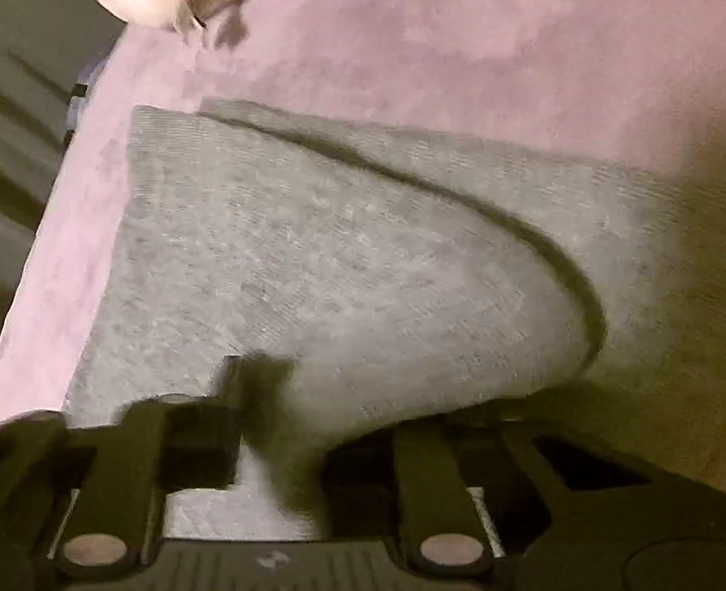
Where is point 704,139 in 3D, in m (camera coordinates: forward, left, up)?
(0.132, -0.088, 0.036)

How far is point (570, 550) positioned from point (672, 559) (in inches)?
0.48

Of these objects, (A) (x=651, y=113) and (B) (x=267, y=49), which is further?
(B) (x=267, y=49)

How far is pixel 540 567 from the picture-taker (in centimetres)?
5.8

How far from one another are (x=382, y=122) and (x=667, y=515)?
17.3cm

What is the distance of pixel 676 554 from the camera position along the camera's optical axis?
0.057 m

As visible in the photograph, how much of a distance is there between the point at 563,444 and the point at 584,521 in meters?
0.021

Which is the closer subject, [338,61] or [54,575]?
[54,575]

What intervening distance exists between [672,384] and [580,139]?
0.238 feet

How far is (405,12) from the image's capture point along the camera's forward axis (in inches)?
8.45

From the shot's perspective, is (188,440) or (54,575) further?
(188,440)

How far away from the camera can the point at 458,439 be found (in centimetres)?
8.9

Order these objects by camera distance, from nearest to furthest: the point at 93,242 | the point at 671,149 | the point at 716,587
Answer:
1. the point at 716,587
2. the point at 671,149
3. the point at 93,242

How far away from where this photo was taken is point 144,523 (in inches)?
2.47

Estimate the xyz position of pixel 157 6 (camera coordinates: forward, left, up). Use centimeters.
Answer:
(26.8, 10.2, 14.6)

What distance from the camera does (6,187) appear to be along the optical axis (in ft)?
3.243

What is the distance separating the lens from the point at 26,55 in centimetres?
95.5

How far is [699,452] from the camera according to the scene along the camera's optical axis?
0.379 ft

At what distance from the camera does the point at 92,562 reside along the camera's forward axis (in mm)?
54

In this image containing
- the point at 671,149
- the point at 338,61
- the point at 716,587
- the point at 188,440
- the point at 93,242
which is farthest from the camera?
the point at 93,242

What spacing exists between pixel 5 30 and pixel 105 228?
88.3 centimetres

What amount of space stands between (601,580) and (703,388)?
3.20 inches

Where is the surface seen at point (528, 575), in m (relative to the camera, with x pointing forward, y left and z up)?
(0.056, -0.018, -0.029)
